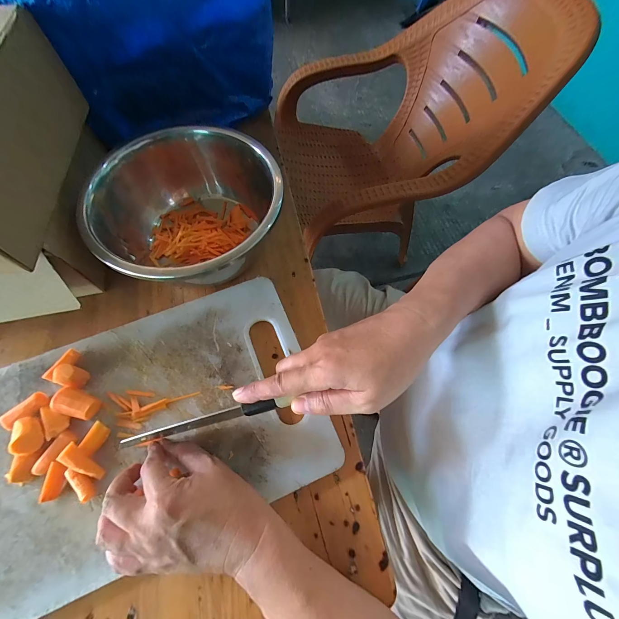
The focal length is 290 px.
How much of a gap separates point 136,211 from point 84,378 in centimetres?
25.9

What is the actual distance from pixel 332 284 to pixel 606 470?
0.495 metres

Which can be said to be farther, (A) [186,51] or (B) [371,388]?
(A) [186,51]

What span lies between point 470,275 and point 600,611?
24.2 cm

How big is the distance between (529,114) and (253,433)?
79.2 cm

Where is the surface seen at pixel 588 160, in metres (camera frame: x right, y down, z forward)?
(1.372, -0.733, 1.403)

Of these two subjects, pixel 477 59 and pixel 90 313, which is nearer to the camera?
pixel 90 313

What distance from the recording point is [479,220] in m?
1.256

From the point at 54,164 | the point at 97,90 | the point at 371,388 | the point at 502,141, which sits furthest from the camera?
the point at 502,141

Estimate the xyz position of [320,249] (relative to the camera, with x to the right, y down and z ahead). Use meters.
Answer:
(0.044, -0.239, 1.129)

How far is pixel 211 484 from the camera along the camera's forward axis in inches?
9.74

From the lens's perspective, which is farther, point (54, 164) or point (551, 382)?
point (54, 164)

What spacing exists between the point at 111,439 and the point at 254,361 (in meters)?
0.168

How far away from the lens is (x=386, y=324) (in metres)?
0.245

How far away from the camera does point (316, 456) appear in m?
0.302

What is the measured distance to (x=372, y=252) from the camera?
113.2 cm

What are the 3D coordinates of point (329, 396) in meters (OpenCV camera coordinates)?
(0.016, 0.071, 0.233)

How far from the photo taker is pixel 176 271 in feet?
0.973

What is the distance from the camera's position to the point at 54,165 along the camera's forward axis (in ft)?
1.175

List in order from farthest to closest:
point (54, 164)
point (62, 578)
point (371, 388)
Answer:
point (54, 164)
point (62, 578)
point (371, 388)

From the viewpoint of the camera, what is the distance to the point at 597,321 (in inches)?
7.78

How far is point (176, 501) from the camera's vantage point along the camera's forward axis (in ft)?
0.753

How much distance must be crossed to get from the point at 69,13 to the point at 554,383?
1.985ft
